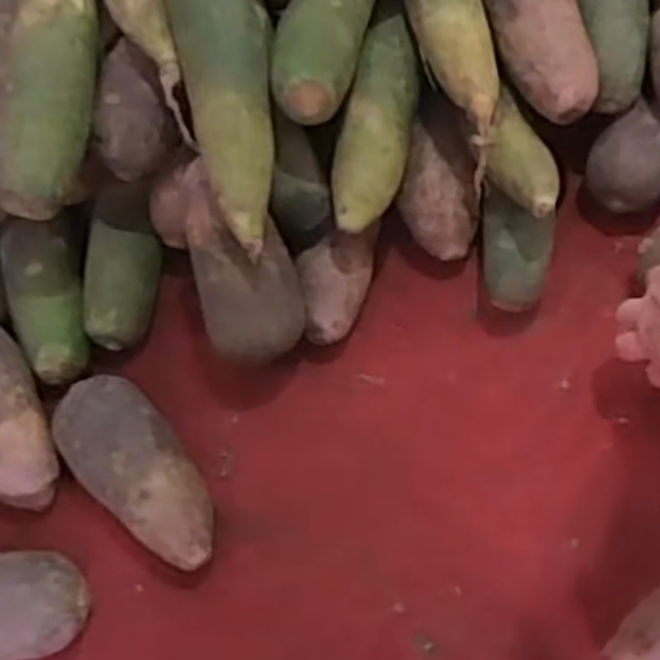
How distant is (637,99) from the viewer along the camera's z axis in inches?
27.69

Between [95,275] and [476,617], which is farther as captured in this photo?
[95,275]

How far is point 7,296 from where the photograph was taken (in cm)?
76.7

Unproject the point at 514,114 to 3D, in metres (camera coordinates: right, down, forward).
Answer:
(0.134, -0.155, 0.679)

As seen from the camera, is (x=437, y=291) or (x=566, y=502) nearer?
(x=566, y=502)

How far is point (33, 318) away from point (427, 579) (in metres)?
0.356

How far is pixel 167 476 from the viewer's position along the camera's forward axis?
664 mm

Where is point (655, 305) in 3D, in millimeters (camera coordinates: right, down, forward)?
(207, -15, 586)

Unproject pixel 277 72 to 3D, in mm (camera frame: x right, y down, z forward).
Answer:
(-33, -167, 625)

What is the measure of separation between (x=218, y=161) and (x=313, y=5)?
0.136 meters

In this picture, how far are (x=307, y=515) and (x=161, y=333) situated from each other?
7.48 inches

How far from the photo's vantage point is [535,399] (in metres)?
0.698

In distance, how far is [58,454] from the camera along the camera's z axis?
27.86 inches

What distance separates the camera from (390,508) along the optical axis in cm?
68.5

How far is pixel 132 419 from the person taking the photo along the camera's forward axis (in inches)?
26.87

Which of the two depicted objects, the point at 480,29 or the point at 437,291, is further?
the point at 437,291

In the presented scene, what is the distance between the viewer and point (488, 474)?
2.241 ft

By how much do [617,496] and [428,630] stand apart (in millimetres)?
164

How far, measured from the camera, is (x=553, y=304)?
726 mm

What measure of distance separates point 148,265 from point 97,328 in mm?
63

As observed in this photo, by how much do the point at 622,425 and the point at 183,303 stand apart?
1.182ft
